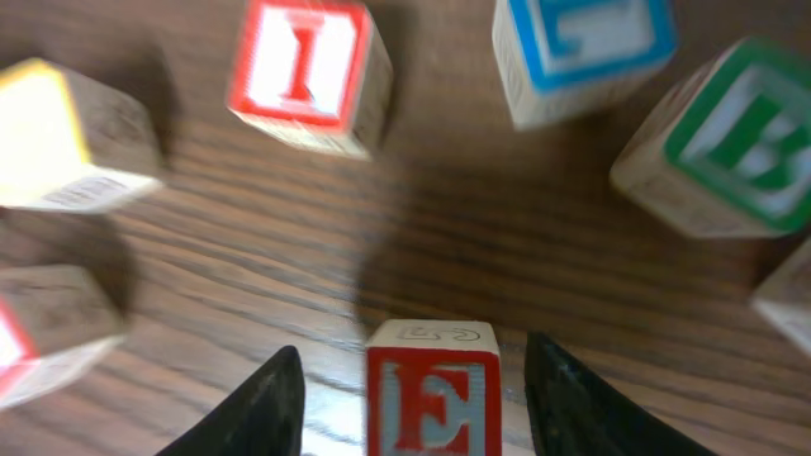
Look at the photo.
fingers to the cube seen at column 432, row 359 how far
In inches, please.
approximately 0.5 in
